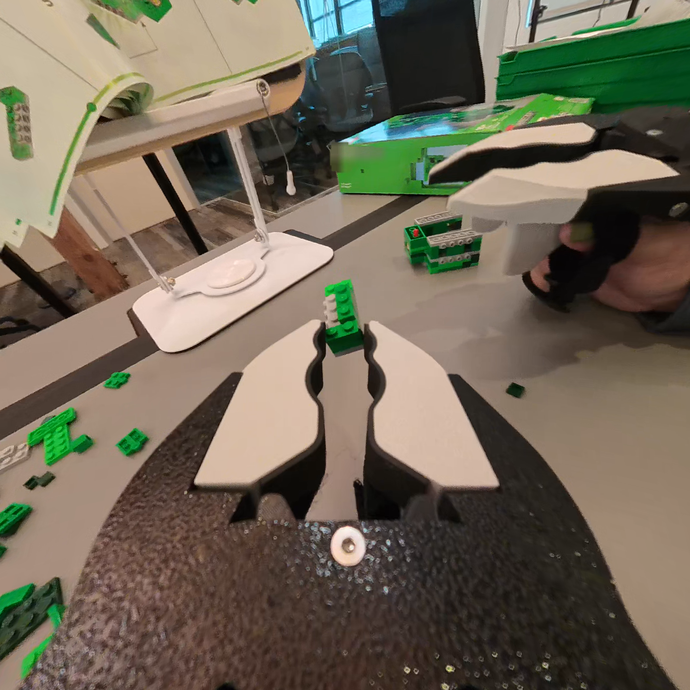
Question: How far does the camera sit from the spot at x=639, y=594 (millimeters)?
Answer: 113 mm

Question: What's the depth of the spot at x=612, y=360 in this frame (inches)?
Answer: 7.4 in

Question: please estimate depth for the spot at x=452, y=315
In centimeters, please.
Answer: 24.7 cm

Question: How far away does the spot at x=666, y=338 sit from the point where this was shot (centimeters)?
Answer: 19.1 cm

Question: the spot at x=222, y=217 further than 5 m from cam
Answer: nope

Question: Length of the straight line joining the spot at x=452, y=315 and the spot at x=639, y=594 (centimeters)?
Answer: 18.3 cm

